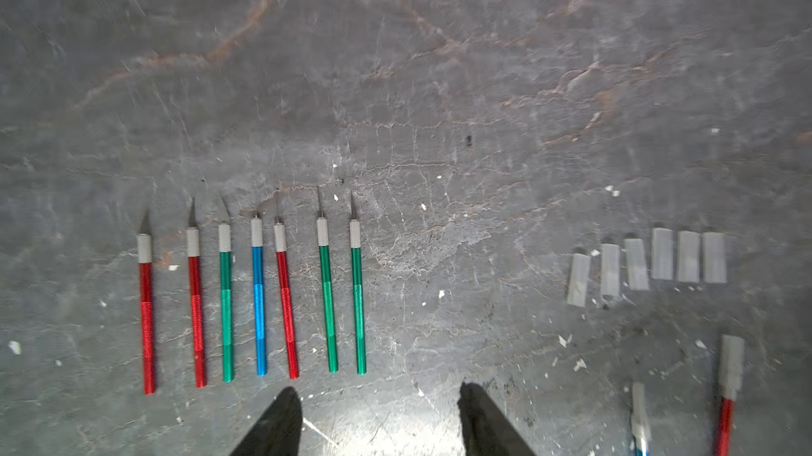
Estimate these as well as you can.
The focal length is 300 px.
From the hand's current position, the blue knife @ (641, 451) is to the right.
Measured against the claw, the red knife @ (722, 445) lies right.
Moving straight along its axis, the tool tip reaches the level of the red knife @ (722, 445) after 9.2 cm.
